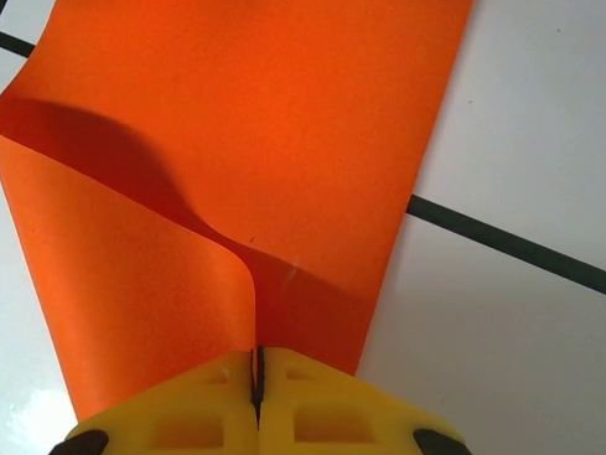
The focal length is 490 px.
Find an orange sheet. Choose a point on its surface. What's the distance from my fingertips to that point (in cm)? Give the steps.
Where the fingertips would meet: at (258, 379), depth ≈ 9.3 cm
Orange sheet: at (211, 140), depth ≈ 10.8 cm
Ahead = object depth - fingertip depth = 10.8 - 9.3 = 1.5 cm
Right of the fingertips ≈ -1.0 cm
Down from the fingertips ≈ -4.7 cm
Total distance = √(ahead² + right² + down²) = √(1.5² + (-1.0)² + (-4.7)²) = 5.0 cm
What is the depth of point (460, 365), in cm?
9.1
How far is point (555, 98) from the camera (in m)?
0.094
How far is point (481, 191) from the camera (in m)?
0.094
